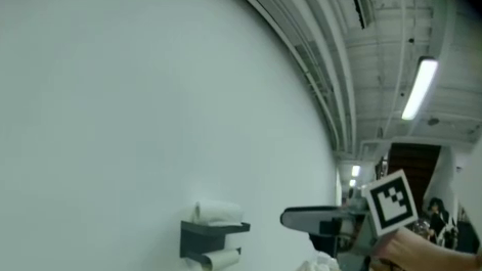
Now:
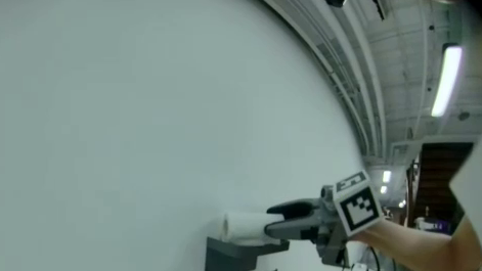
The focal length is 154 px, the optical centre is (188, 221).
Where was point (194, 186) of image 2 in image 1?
[170, 178]
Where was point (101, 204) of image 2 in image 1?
[93, 194]
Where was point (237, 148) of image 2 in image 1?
[207, 146]
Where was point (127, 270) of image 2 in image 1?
[116, 250]
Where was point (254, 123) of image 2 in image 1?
[223, 122]
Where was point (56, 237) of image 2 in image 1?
[54, 224]
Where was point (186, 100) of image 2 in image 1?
[164, 103]
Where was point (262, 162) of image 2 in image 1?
[229, 157]
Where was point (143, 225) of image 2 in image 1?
[128, 211]
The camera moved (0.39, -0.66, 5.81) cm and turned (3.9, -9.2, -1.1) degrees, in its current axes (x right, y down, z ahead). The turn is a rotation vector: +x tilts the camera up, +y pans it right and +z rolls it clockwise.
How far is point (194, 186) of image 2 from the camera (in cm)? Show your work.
In image 1: (170, 178)
Lens distortion: small
Corrected for the turn = (170, 178) rotated by (-3.9, 9.2, 1.1) degrees = (196, 189)
Disparity in y = 189 - 186 = 3 px, too small to triangulate
Depth ≈ 27.3 cm
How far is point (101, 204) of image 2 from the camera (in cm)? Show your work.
In image 1: (93, 194)
Lens distortion: too large to triangulate
Depth ≈ 20.6 cm
